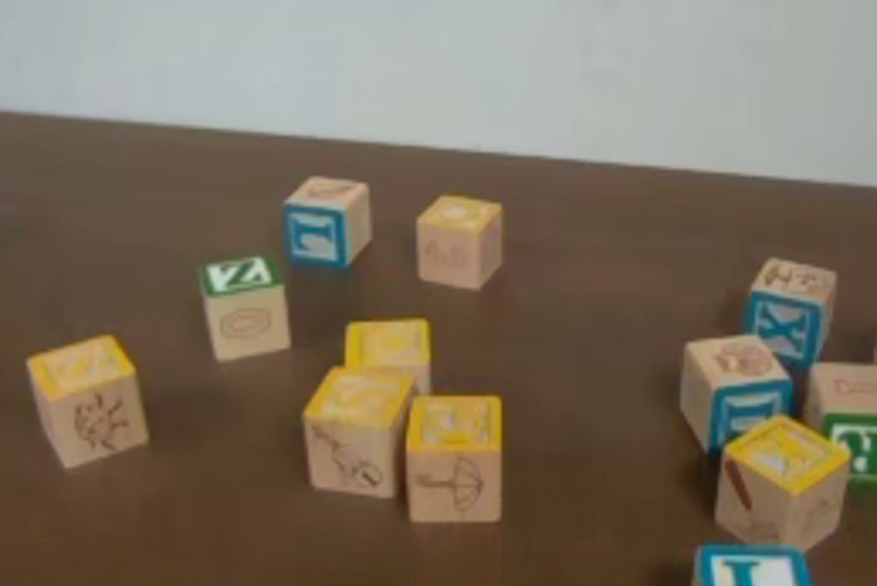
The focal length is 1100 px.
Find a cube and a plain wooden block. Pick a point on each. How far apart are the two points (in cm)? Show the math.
Cube: pixel (82, 377), depth ≈ 38.3 cm
Plain wooden block: pixel (452, 438), depth ≈ 35.9 cm
Gap in the image plane ≈ 13.3 cm
Depth gap = 38.3 − 35.9 = 2.4 cm
Straight-line distance = √(gap in the image plane² + depth gap²) = √(13.3² + 2.4²) = 13.5 cm
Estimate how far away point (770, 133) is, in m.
0.614
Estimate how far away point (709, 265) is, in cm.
53.4
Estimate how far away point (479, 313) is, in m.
0.490
